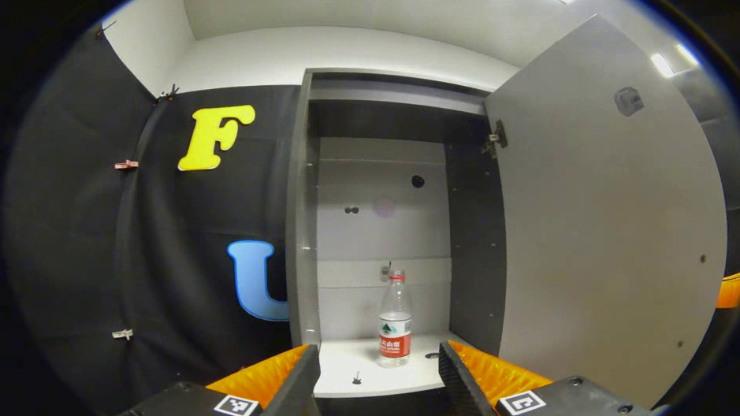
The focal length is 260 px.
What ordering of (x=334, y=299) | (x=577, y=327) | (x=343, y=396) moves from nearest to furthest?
(x=577, y=327) → (x=343, y=396) → (x=334, y=299)

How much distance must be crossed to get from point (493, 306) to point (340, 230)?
0.417 meters

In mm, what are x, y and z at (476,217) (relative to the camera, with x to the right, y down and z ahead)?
(239, 22, 531)

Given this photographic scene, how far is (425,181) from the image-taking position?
70.2 centimetres

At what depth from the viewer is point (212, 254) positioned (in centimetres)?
70.0

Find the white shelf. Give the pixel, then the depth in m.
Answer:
[345,373], 0.380 m

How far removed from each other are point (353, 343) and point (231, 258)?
48.6cm

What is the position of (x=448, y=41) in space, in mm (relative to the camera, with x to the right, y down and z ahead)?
(521, -1325, 1319)

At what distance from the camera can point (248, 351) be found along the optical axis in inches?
25.58

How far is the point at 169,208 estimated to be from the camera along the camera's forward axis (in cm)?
69.2

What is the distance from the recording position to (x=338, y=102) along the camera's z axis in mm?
445

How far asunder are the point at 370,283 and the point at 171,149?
932 mm

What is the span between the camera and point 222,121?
2.675ft

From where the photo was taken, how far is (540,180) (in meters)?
0.325

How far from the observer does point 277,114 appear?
2.909 ft

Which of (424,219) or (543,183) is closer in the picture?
(543,183)

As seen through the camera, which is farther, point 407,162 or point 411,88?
point 407,162

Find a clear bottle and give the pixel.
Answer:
(395, 318)

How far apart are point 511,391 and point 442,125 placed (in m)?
0.605

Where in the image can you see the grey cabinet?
[302, 255]
